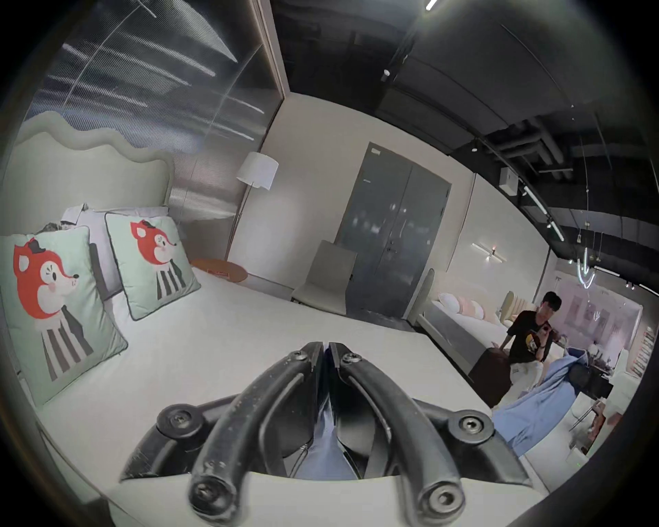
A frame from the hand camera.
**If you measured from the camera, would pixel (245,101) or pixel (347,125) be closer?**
pixel (245,101)

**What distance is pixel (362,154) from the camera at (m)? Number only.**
2.37

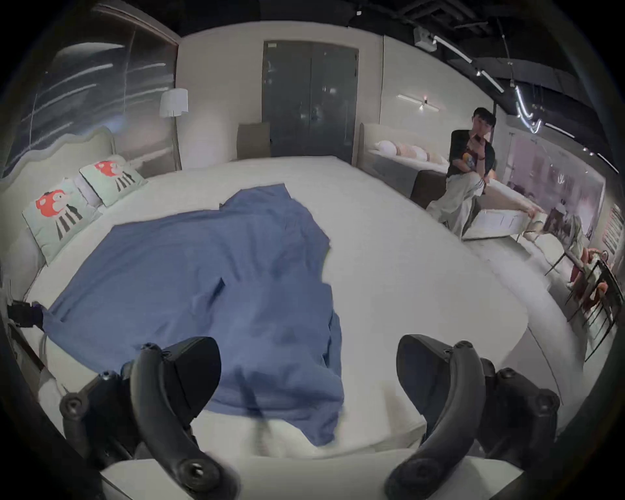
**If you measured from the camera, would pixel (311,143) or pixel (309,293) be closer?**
pixel (309,293)

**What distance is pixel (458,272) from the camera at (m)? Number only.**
0.29

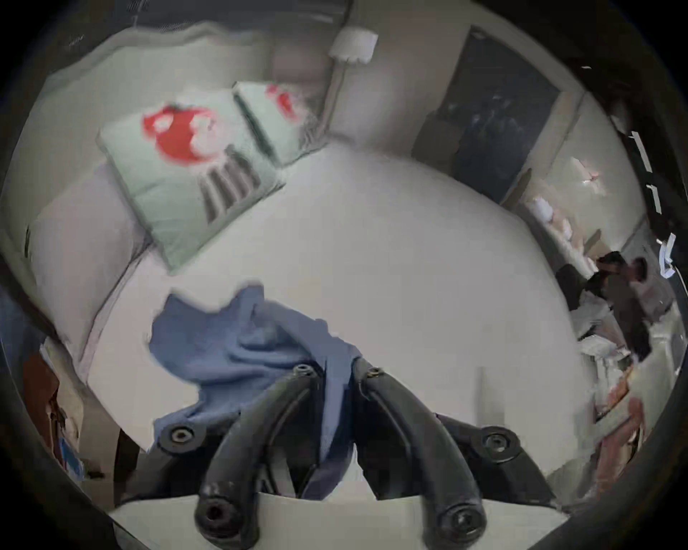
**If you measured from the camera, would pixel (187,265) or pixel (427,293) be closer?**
pixel (187,265)

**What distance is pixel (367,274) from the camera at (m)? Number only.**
0.44

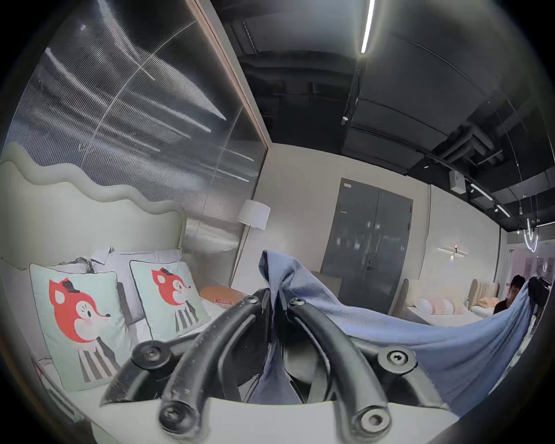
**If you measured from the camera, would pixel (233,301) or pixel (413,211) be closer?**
pixel (233,301)

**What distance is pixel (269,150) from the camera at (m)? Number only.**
2.84

